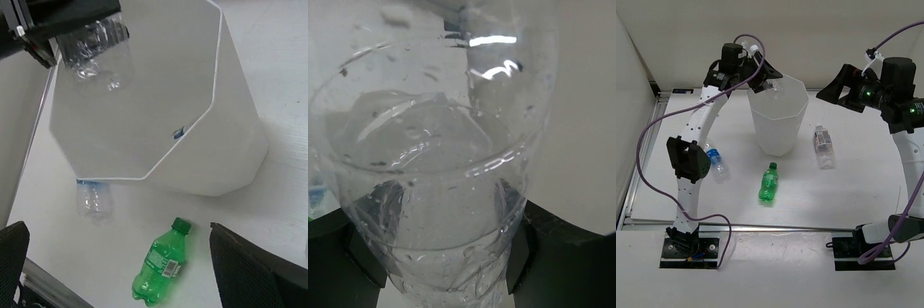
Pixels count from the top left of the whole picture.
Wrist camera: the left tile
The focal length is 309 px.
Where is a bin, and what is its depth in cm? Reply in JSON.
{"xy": [194, 135], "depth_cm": 27.7}
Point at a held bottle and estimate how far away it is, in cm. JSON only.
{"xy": [94, 52], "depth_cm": 32.8}
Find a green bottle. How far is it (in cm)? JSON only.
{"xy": [161, 262], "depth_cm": 51.3}
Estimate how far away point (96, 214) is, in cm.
69.2
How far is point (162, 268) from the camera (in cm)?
51.3
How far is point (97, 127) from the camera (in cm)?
41.7
